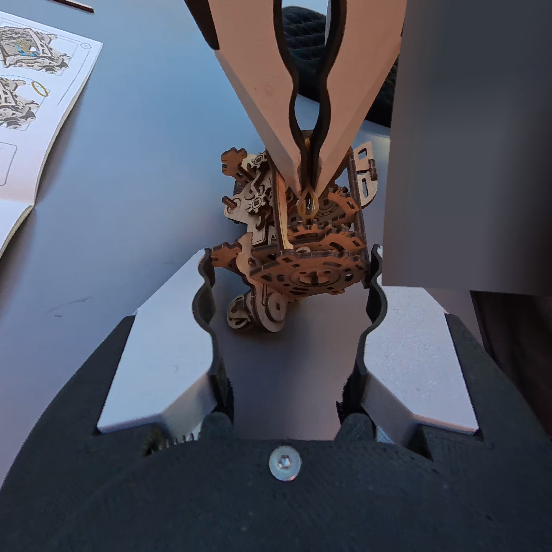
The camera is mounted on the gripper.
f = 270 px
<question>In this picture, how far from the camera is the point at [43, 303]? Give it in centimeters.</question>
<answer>14.4cm.</answer>
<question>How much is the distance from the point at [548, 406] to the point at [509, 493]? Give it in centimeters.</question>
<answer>23.4cm.</answer>
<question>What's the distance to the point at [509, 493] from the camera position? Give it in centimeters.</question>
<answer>4.7cm.</answer>
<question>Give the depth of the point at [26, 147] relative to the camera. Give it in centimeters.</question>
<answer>16.6cm.</answer>
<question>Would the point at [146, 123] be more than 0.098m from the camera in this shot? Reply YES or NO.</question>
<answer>YES.</answer>
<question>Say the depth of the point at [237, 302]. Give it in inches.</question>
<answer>5.7in.</answer>
